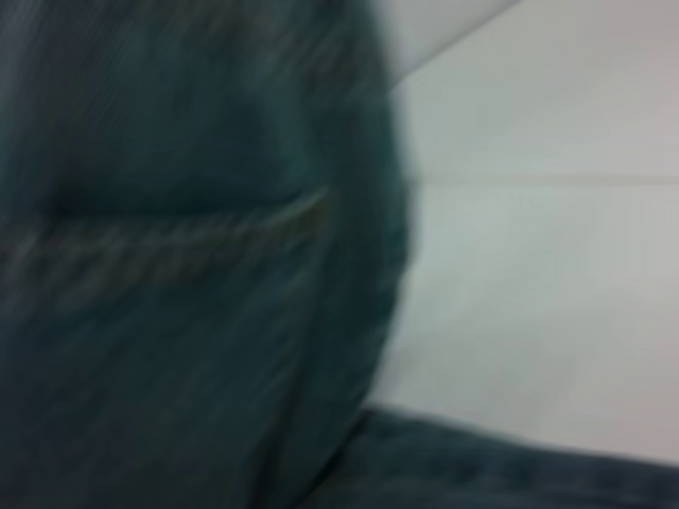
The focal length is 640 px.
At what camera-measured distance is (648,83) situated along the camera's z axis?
53.5 centimetres

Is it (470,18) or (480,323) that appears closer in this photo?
(480,323)

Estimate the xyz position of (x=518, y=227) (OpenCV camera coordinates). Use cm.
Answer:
(10.9, -1.8, 40.9)

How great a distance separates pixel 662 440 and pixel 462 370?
0.095 metres

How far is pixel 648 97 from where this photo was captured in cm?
50.9

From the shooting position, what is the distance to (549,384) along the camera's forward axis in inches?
10.90

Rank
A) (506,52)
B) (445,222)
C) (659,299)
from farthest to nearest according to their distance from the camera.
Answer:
(506,52)
(445,222)
(659,299)

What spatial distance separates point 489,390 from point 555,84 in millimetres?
428

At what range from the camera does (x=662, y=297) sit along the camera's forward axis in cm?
29.9

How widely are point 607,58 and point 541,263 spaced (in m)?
0.357

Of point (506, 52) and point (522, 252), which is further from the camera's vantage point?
point (506, 52)

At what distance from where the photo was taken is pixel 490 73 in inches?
29.09

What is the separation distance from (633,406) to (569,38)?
23.16 inches

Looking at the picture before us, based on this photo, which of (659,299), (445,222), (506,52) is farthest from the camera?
(506,52)

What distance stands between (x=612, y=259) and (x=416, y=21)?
0.589 metres

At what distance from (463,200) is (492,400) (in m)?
0.223

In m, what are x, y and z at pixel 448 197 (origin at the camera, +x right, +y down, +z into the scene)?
(0.078, -0.045, 0.492)

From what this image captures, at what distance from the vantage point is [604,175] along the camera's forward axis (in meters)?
0.426

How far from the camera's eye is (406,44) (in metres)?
0.839

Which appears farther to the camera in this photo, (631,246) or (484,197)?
(484,197)

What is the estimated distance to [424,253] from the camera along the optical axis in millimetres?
426

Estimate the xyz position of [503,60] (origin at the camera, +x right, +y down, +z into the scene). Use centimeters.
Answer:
(18.4, -23.0, 76.0)

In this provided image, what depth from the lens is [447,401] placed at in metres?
0.290
